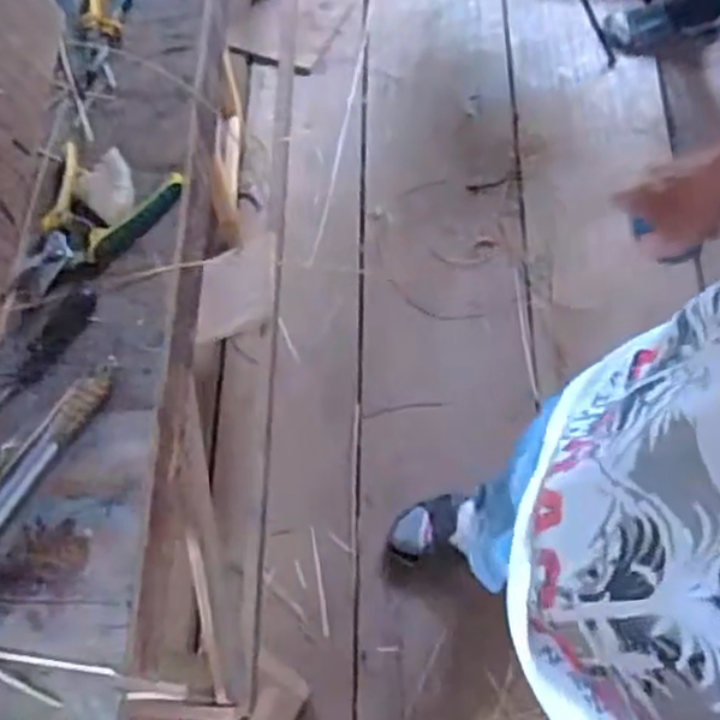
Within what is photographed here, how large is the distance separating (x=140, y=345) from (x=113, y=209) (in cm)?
13.9

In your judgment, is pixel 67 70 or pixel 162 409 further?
pixel 67 70

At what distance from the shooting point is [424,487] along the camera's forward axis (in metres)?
1.382

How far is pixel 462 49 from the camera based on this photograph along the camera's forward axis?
1.665 metres

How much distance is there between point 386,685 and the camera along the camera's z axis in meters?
1.274

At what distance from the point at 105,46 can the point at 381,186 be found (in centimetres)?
78.9

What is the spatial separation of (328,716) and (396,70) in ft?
3.826

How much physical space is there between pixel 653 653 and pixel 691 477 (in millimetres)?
82

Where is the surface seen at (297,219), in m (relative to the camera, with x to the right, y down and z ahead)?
(-0.119, -0.266, 1.564)

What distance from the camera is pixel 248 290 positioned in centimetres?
128.7

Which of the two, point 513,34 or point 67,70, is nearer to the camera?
point 67,70

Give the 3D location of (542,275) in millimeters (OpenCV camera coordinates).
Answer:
(316, -150, 1486)

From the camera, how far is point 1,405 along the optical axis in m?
0.734

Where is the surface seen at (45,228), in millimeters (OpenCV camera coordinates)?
(-304, -127, 794)

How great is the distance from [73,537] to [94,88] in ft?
1.547

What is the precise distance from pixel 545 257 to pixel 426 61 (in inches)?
18.90

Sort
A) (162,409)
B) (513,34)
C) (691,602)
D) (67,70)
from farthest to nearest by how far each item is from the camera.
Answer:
(513,34)
(67,70)
(162,409)
(691,602)

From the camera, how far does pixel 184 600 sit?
37.86 inches

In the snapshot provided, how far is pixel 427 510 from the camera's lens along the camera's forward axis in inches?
53.15

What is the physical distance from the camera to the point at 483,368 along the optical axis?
4.762 ft

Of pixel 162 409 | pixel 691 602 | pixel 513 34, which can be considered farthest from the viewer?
pixel 513 34

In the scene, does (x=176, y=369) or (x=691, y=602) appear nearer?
(x=691, y=602)

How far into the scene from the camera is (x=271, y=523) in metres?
1.344
